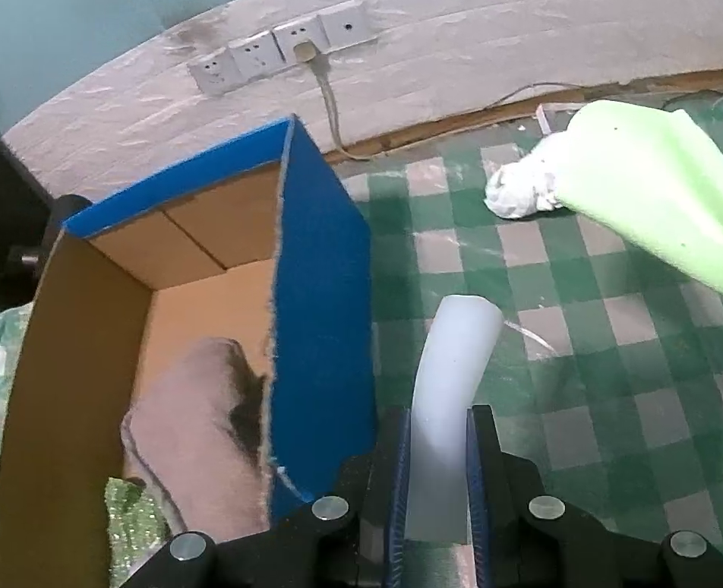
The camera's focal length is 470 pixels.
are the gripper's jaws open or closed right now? they're closed around a white, tube-like object.
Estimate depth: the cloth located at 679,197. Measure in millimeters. Approx. 121mm.
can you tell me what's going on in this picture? a black gripper holds a white tube-like object over a green and white checkered surface, next to an open blue cardboard box with cloth inside, with a light green item and some wall sockets farther back.
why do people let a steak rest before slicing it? resting helps the meat hold on to more of its juices when you cut it.
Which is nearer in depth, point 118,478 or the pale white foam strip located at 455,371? The pale white foam strip located at 455,371.
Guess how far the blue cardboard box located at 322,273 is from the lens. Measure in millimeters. Approx. 229mm.
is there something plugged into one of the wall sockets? yes, there's a plug in one.
